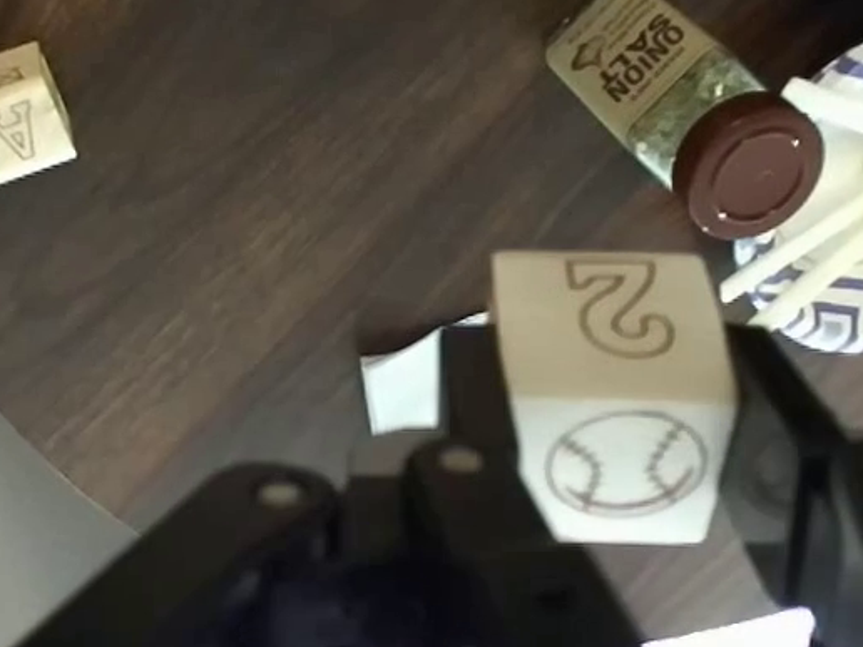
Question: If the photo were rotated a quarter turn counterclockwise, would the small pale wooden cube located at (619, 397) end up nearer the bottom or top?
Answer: Top.

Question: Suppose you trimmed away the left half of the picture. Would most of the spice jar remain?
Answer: Yes.

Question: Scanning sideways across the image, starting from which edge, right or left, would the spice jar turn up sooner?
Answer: Right.

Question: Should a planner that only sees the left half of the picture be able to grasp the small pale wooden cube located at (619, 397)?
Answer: No.

